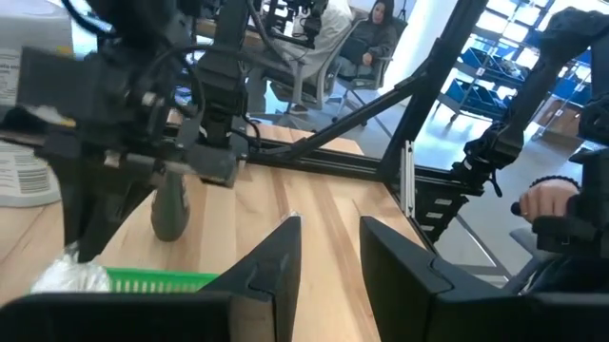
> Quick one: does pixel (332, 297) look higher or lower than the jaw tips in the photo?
Pixel (332, 297) is lower in the photo.
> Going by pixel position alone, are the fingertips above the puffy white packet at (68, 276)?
Yes.
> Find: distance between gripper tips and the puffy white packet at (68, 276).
Close to 202 millimeters.
